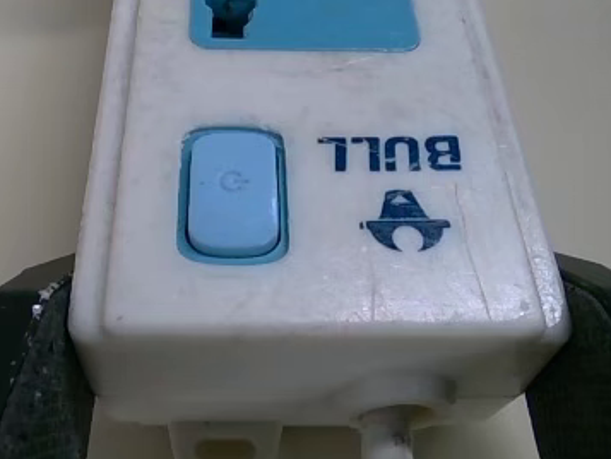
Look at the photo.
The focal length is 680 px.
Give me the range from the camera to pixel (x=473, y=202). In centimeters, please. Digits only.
8.4
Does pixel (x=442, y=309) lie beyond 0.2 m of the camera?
Nope
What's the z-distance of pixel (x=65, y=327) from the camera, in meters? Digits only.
0.074
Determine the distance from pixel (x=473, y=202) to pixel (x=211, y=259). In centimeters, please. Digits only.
3.2
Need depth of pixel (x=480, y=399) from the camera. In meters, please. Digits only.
0.089
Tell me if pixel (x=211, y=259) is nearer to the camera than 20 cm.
Yep
